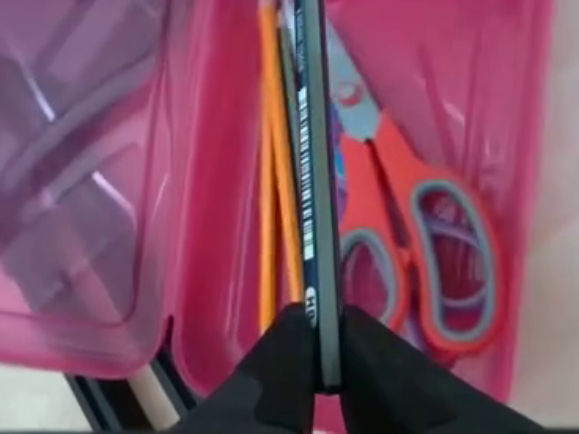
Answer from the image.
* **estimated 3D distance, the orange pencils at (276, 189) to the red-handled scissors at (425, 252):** 8 cm.
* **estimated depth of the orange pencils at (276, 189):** 24 cm.
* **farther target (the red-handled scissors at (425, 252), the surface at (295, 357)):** The red-handled scissors at (425, 252).
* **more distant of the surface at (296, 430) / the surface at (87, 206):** The surface at (87, 206).
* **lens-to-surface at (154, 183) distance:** 25 cm.
